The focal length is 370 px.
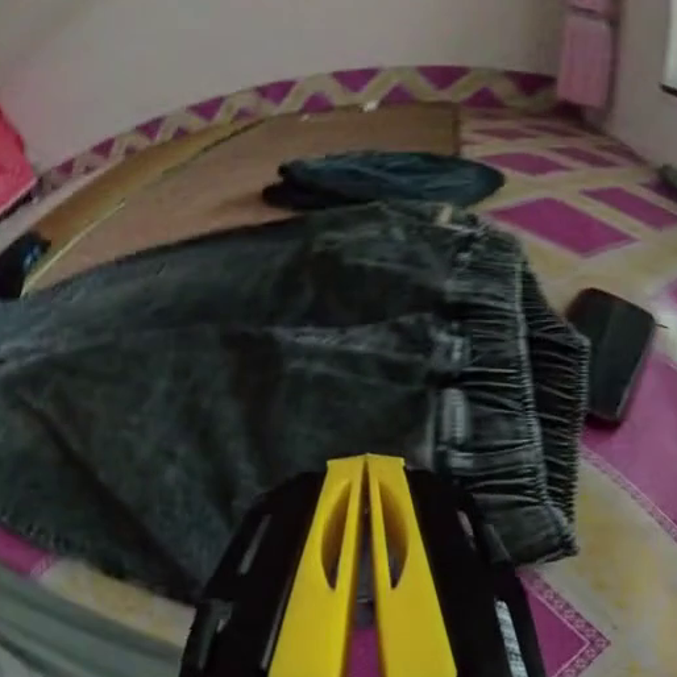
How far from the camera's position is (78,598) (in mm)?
253

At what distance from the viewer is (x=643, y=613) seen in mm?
166

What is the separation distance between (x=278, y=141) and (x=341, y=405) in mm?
1406

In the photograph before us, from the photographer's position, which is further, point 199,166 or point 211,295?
point 199,166

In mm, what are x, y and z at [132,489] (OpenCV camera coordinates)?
(-192, 123, 294)

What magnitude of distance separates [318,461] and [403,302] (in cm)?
20.3

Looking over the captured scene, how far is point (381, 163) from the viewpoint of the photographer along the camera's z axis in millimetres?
764

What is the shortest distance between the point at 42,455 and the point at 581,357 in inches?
23.50

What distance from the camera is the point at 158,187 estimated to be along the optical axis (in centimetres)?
123.9

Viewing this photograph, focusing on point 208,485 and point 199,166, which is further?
point 199,166

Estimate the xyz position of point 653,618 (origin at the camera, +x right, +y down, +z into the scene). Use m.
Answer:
(0.242, 0.190, 0.160)

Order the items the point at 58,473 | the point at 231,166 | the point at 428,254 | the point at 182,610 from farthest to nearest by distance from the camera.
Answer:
the point at 231,166
the point at 428,254
the point at 58,473
the point at 182,610

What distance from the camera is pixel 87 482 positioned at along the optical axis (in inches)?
12.46

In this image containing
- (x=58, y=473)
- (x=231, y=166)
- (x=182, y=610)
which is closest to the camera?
(x=182, y=610)

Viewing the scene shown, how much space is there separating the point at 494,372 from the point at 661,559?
217mm

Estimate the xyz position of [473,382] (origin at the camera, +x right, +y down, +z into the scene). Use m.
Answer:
(0.110, 0.032, 0.294)

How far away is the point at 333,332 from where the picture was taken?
36.0cm

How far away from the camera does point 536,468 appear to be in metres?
0.239

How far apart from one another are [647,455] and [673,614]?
0.151 meters

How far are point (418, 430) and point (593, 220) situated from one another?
647 mm

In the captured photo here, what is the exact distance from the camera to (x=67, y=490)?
318 millimetres

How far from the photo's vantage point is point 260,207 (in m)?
0.803

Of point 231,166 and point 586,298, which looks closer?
point 586,298
